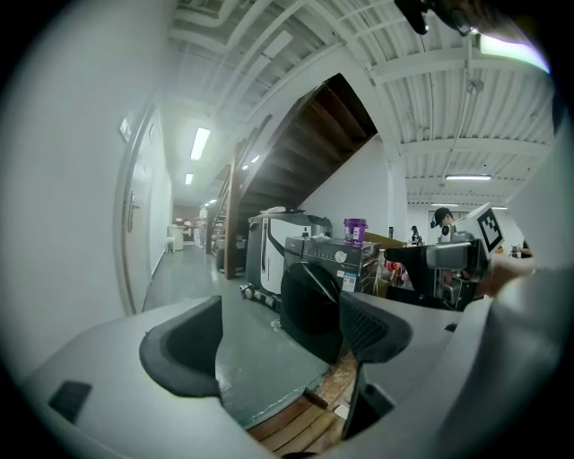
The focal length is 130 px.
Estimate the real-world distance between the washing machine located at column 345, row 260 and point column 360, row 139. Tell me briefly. Best guess: 6.9 feet.
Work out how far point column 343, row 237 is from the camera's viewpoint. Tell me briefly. About 6.7 feet from the camera.
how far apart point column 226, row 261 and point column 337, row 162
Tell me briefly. 8.1 feet
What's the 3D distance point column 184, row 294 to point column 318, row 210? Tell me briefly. Approximately 8.0 feet.
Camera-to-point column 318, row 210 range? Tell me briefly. Close to 7.8 feet.
